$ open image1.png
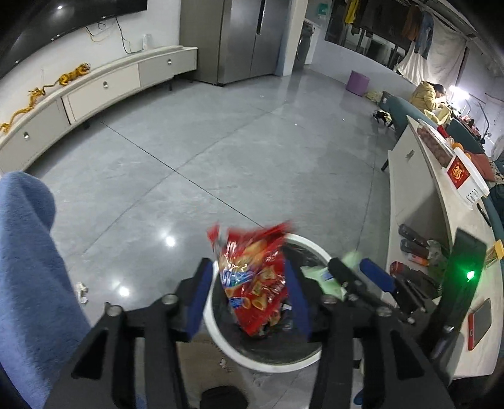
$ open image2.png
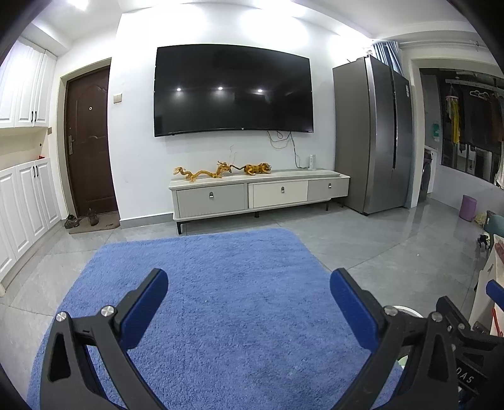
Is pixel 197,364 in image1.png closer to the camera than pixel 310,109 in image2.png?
yes

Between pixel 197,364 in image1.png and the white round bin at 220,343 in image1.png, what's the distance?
0.232m

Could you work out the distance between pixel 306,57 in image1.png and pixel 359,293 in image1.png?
3.478m

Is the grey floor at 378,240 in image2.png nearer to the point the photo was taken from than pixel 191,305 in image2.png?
no

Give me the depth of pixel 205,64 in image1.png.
1.299m

